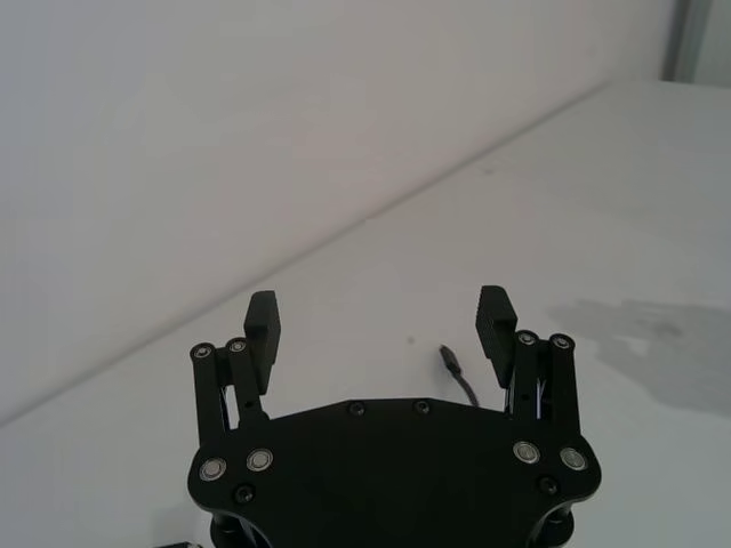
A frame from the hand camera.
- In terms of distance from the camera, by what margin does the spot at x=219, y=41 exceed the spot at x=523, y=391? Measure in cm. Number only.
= 27.0
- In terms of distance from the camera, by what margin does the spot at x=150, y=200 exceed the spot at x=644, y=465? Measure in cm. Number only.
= 13.5
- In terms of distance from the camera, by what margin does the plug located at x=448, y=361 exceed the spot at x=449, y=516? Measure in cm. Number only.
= 30.0
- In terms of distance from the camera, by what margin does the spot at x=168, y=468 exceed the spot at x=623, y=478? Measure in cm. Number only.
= 9.3
